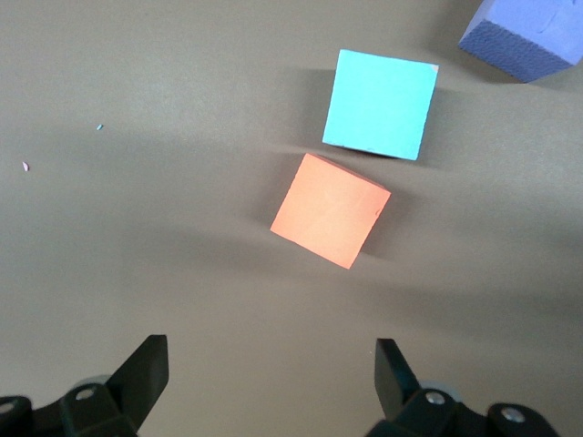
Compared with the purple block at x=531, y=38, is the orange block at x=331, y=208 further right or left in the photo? left
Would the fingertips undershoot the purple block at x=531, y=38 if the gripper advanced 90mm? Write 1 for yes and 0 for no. 0
